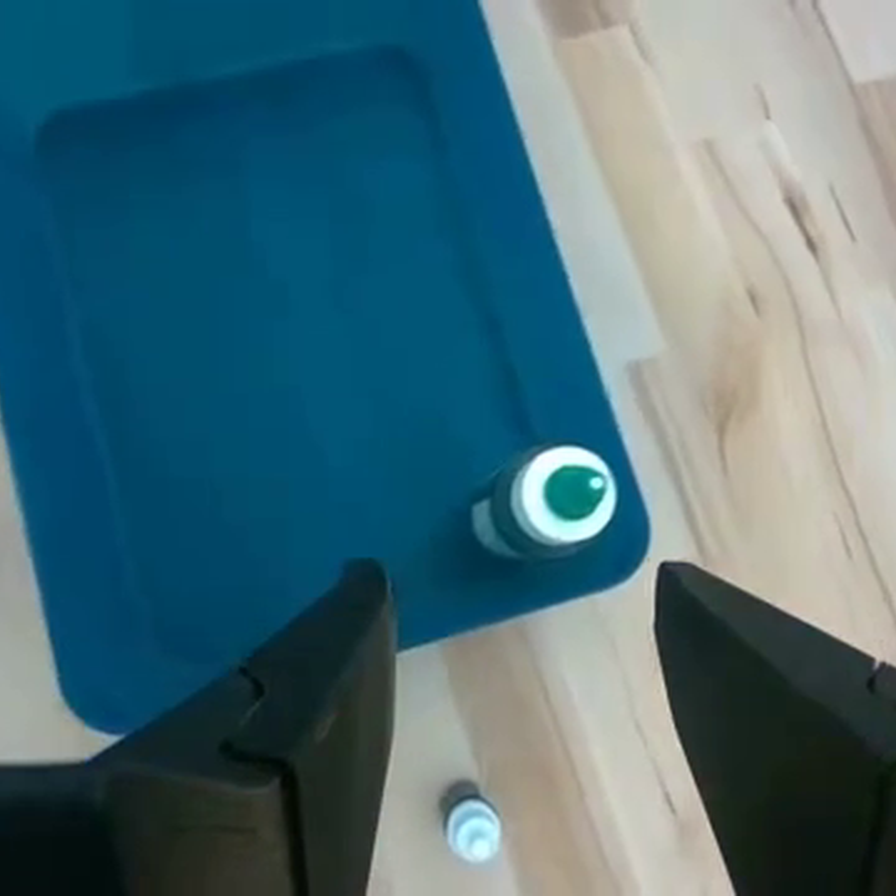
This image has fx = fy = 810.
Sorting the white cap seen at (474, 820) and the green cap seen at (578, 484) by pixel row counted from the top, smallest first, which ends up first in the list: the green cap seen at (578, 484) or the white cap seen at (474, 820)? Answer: the green cap
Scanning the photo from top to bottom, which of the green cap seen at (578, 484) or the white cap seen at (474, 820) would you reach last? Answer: the white cap
